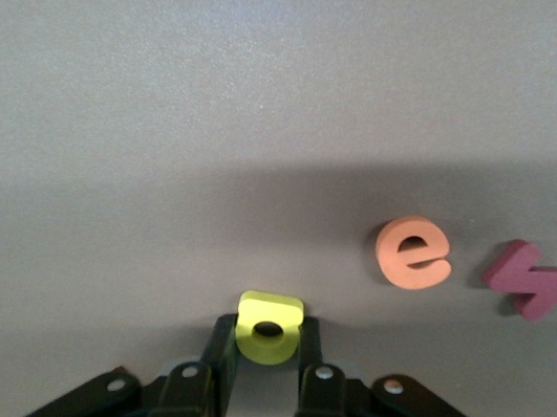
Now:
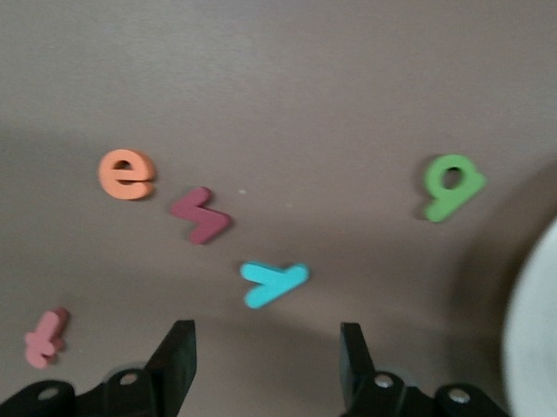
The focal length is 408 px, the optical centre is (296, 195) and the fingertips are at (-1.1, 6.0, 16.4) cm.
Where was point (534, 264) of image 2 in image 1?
out of view
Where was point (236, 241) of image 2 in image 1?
out of view
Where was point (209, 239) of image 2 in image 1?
[550, 308]
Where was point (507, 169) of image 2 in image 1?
out of view
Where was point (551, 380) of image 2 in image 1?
out of view
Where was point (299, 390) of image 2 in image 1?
out of view
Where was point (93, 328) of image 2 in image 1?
out of view
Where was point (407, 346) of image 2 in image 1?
out of view
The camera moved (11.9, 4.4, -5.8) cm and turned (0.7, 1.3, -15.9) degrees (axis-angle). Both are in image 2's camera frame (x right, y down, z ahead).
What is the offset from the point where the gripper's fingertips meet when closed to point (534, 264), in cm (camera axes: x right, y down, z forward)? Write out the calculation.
In image 1: out of view, so can't triangulate
Depth by eye ≈ 17.8 cm
Right of the camera = (x − centre x) × depth ÷ focal length = (534 − 296) × 17.8 ÷ 408 = 10.4 cm
Down from the camera = (y − centre y) × depth ÷ focal length = (264 − 195) × 17.8 ÷ 408 = 3.0 cm
Offset = (right, down, depth) − fingertips = (10.4, 3.0, 17.8) − (-1.1, 6.0, 16.4) = (11.5, -3.0, 1.4) cm
Between the fingers? no
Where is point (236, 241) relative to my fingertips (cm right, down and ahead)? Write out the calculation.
In image 1: out of view, so can't triangulate
Depth by eye ≈ 21.2 cm
Right of the camera = (x − centre x) × depth ÷ focal length = (236 − 296) × 21.2 ÷ 408 = -3.1 cm
Down from the camera = (y − centre y) × depth ÷ focal length = (241 − 195) × 21.2 ÷ 408 = 2.4 cm
Offset = (right, down, depth) − fingertips = (-3.1, 2.4, 21.2) − (-1.1, 6.0, 16.4) = (-2.0, -3.6, 4.8) cm
Between the fingers? no
